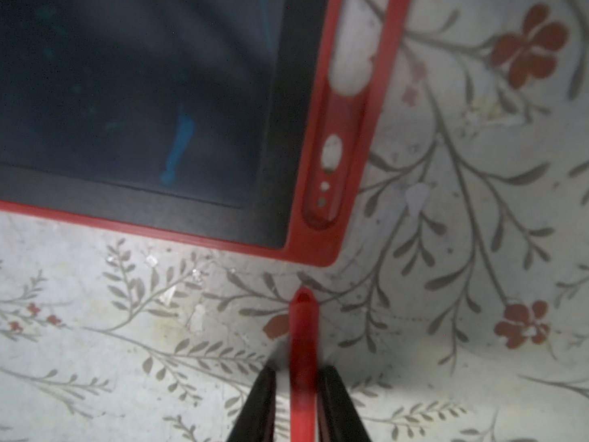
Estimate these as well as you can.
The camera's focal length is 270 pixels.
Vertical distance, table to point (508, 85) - 0.0 centimeters
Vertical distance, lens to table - 7.1 centimeters
